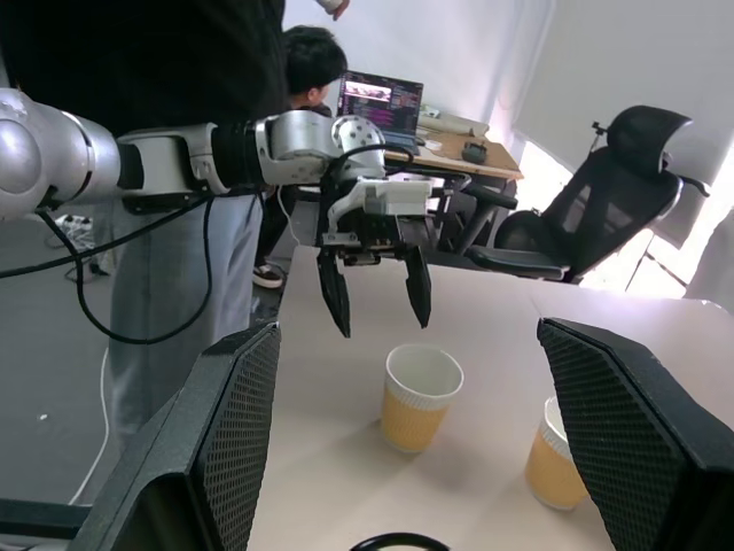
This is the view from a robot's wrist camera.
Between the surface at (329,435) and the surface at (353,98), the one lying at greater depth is the surface at (353,98).
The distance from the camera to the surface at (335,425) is 45.0cm.
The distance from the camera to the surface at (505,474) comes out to 43.2cm.
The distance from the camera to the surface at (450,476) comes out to 42.0cm.
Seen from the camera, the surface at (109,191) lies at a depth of 37.7cm.
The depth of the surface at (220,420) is 6.7cm.
